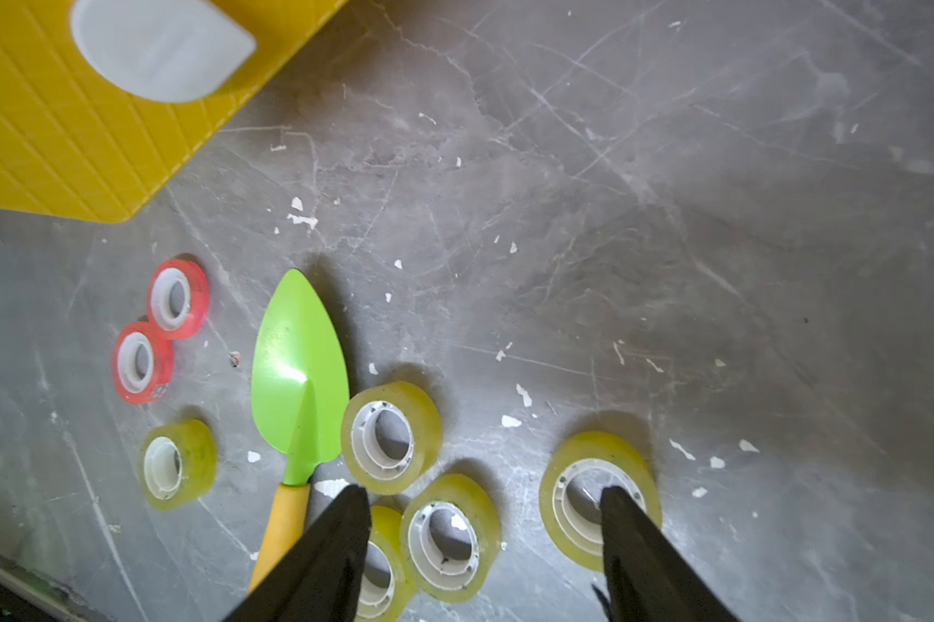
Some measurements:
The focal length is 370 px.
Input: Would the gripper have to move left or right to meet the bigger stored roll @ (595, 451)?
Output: right
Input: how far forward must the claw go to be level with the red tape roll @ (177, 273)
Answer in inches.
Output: about 6.6 in
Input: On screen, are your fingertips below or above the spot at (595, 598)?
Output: above
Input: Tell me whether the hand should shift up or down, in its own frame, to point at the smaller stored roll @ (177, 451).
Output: down
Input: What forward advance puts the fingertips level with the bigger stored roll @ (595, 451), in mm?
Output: about 47 mm
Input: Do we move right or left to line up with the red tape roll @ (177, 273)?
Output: left
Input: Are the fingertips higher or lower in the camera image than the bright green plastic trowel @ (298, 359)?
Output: lower
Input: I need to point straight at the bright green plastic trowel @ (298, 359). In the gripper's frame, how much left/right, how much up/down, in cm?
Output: 10.6 cm left and 4.2 cm down
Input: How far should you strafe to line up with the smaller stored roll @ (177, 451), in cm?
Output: 18.8 cm left
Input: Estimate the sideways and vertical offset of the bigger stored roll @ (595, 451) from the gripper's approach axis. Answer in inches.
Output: 1.9 in right and 1.4 in down
